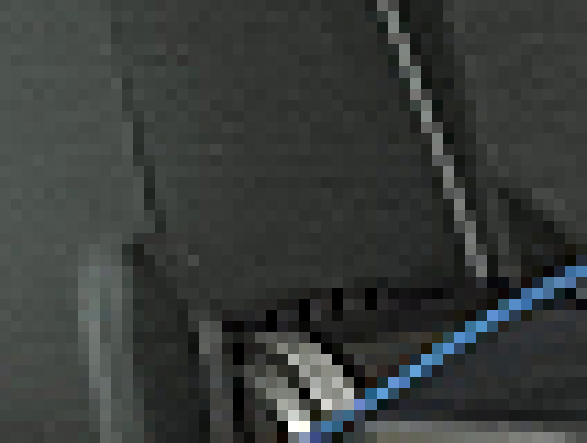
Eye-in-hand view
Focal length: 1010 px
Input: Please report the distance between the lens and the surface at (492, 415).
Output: 33.4cm.
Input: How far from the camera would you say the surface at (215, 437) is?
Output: 38.0cm.
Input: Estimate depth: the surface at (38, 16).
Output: 43.4cm.
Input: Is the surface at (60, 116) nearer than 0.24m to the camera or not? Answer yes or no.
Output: No.
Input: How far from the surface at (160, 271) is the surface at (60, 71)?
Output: 10.2cm.
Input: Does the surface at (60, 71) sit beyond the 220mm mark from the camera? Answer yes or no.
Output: Yes.
